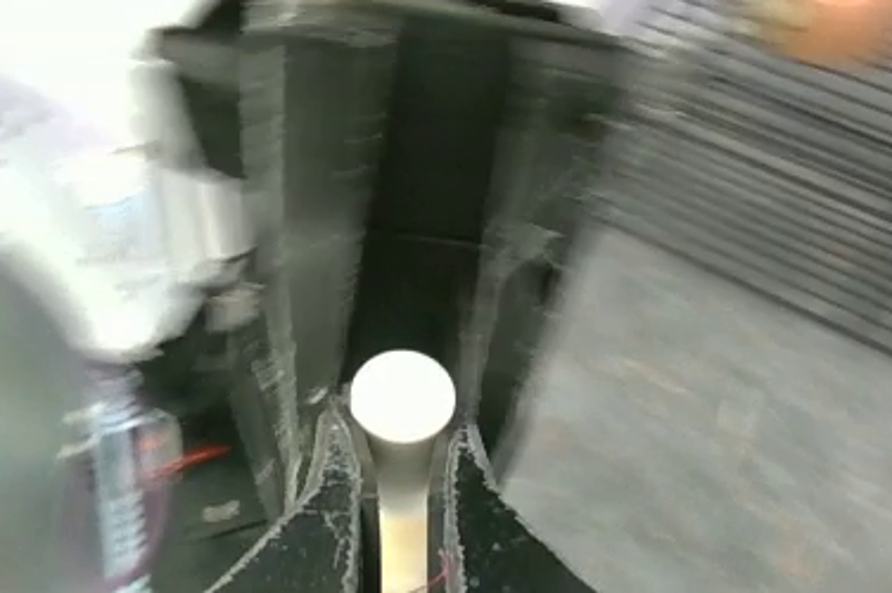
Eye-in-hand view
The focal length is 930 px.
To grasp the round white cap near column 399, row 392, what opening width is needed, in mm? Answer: 15mm
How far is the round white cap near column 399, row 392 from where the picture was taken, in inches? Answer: 5.3in
